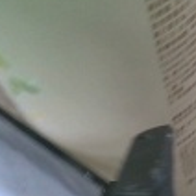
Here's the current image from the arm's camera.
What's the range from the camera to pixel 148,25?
9.7 centimeters

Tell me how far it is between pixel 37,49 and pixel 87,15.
1.6 centimeters

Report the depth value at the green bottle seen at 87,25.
9.4 centimeters

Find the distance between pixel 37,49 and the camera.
10.1 centimeters

